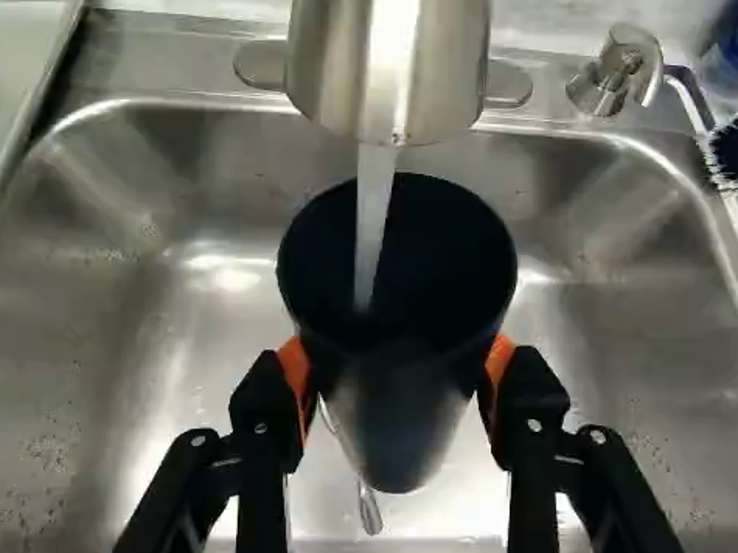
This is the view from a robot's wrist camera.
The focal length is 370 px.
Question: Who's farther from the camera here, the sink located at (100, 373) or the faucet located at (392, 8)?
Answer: the sink

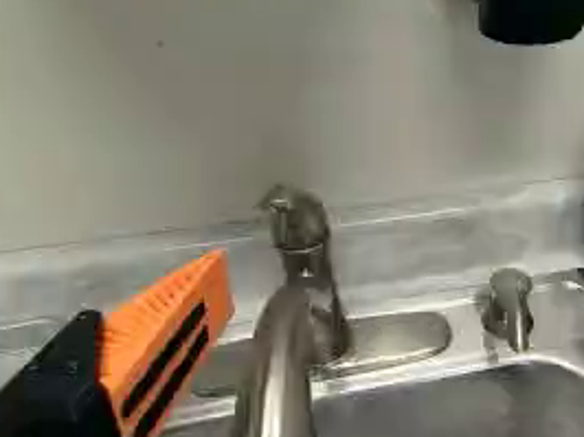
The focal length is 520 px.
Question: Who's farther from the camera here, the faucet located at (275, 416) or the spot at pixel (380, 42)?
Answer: the spot at pixel (380, 42)

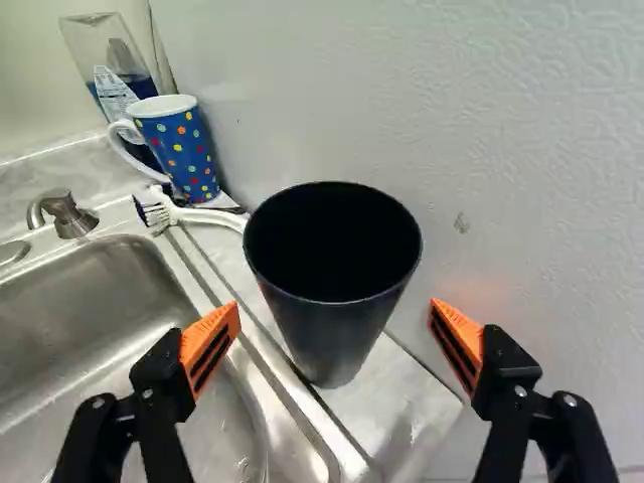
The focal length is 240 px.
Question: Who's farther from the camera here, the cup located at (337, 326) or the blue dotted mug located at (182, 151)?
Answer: the blue dotted mug

